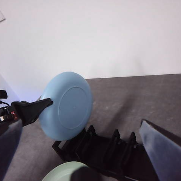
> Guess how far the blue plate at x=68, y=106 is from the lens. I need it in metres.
about 0.400 metres
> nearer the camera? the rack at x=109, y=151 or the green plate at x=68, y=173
the rack
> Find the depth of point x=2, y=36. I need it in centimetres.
about 101.0 centimetres
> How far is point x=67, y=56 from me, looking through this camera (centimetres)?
about 92.0 centimetres
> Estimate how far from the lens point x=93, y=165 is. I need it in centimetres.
about 50.0 centimetres
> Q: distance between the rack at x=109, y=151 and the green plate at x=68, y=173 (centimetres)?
about 46.7 centimetres
